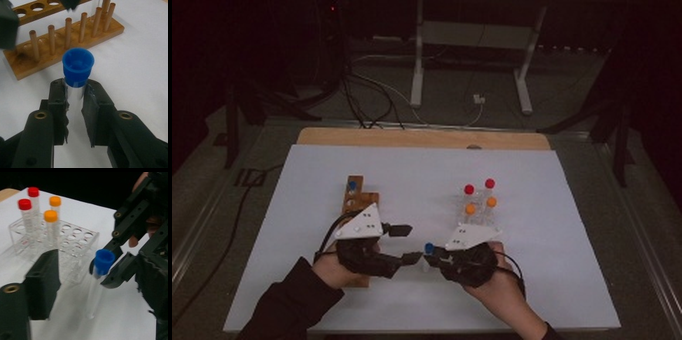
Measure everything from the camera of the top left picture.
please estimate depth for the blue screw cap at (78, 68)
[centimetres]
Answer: 6.9
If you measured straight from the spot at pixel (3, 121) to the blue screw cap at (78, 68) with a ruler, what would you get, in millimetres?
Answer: 187
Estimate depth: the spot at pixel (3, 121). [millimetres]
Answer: 204
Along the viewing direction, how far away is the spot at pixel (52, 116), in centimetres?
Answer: 6.8
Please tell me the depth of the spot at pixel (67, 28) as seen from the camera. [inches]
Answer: 9.4
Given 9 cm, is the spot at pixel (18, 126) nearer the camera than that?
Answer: No
